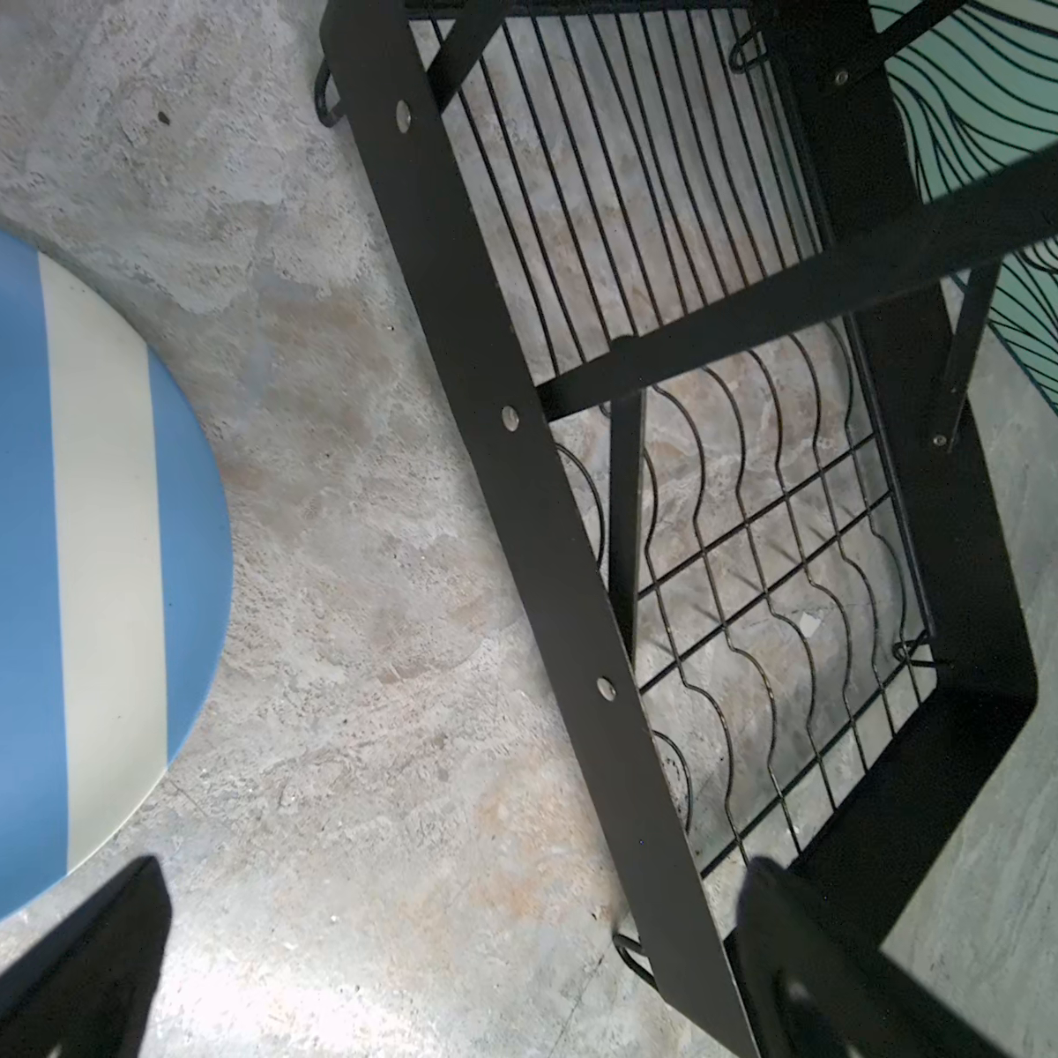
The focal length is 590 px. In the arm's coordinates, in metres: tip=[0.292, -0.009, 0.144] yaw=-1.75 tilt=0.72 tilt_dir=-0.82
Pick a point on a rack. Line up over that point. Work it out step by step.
Rack: at (532, 459)
Going straight down, the gripper lands at: (282, 719)
Error right in the image ≈ 0.065 m
Error up in the image ≈ 0.082 m
Image right, in the arm's axes = (cos(yaw), sin(yaw)) = (cos(-1.75), sin(-1.75)) = (-0.178, -0.984)
Image up, in the arm's axes = (-sin(yaw), cos(yaw)) = (0.984, -0.178)
Move = error right · image right + error up · image up = 0.065 · (-0.178, -0.984) + 0.082 · (0.984, -0.178) = (0.069, -0.079) m
New position = tip + move = (0.292, -0.009) + (0.069, -0.079) = (0.361, -0.088) m
Length of the move = √(0.069² + (-0.079)²) = 0.105 m
Lined up before the move (within 0.02 m)? 0.105 ≥ 0.02, so no
